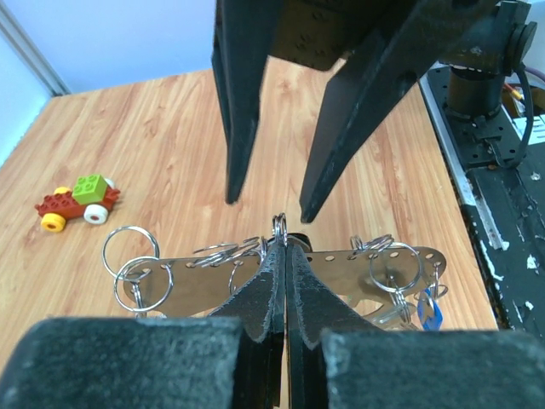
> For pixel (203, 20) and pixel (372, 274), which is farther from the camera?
pixel (203, 20)
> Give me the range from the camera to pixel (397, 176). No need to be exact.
43 cm
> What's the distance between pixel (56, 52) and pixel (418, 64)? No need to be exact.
86 cm
